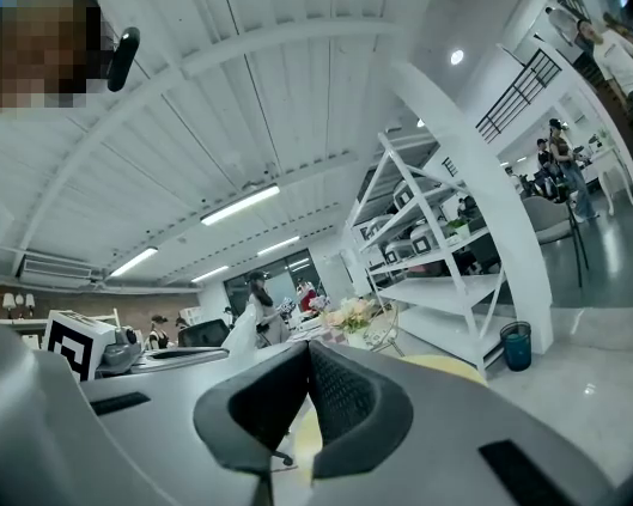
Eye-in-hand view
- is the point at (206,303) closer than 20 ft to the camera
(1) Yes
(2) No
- 1
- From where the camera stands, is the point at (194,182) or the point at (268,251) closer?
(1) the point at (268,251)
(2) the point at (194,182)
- 2
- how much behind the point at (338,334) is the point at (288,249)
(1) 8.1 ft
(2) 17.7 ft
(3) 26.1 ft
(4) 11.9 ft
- 4
